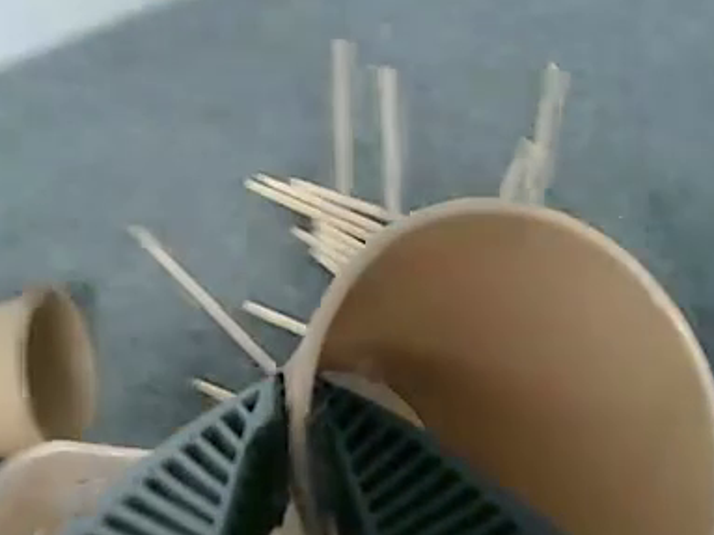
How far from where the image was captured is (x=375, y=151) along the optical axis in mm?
518

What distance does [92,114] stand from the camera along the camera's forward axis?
0.520 meters

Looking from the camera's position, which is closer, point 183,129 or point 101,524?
point 101,524

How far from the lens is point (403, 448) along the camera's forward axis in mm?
108

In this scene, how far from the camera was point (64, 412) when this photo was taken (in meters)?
0.436

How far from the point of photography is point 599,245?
0.150 meters

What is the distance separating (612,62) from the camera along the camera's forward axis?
1.800 feet

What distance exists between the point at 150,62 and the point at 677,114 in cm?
33.8

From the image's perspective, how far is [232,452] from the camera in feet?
0.361

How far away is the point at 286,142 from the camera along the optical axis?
51.7 centimetres

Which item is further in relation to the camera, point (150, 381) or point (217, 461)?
point (150, 381)

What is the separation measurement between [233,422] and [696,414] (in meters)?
0.082

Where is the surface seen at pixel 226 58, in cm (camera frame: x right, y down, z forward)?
(-8.5, -13.5, 54.6)

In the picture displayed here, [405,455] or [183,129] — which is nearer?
[405,455]

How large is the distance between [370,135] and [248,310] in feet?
0.455

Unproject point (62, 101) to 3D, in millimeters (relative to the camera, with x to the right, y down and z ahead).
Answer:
(-182, -103, 525)

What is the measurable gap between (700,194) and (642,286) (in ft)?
1.271

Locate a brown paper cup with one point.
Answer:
[550, 360]
